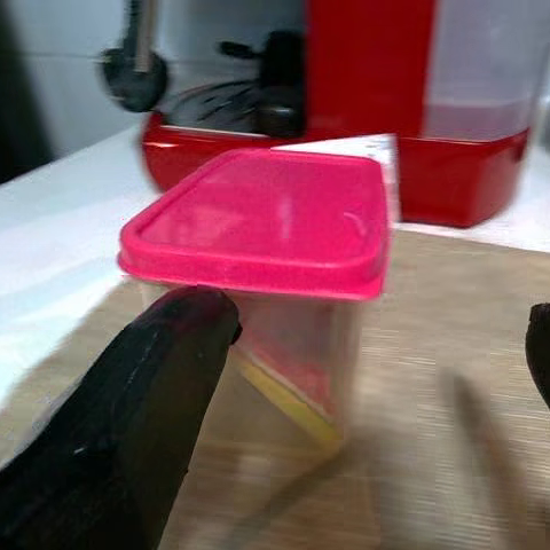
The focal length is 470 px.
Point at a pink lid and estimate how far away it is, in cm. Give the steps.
Location: (250, 205)
Opposite edges: (144, 210), (387, 231)
Size in pixels = √((387 − 144)² + (231 − 210)²) = 244 px
True size ≈ 6.6 cm
Distance from the camera = focal length × true size ÷ size in pixels = 470 × 6.6 ÷ 244 = 12.7 cm
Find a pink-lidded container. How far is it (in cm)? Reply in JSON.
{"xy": [237, 243], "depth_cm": 11.0}
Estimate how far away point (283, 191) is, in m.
0.144
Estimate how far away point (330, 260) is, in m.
0.108
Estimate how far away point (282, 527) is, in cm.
11.9
